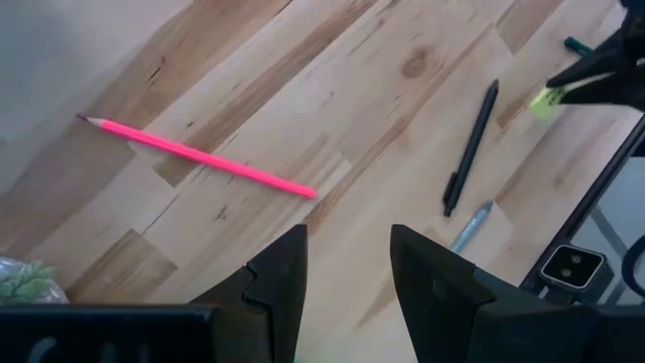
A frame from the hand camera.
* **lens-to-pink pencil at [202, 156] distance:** 243 mm
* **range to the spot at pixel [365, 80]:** 285 mm
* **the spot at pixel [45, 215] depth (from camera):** 217 mm
